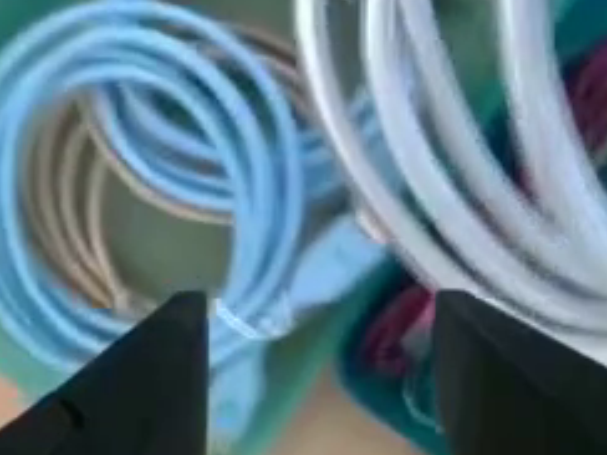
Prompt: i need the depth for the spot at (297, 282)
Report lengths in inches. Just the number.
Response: 10.9

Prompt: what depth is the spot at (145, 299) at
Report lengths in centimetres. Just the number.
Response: 32.8

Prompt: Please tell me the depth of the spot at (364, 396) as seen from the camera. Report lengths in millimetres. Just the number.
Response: 286

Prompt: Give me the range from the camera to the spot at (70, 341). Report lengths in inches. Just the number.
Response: 12.1

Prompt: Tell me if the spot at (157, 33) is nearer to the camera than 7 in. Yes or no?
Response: No

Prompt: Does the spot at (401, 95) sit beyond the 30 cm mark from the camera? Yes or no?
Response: No

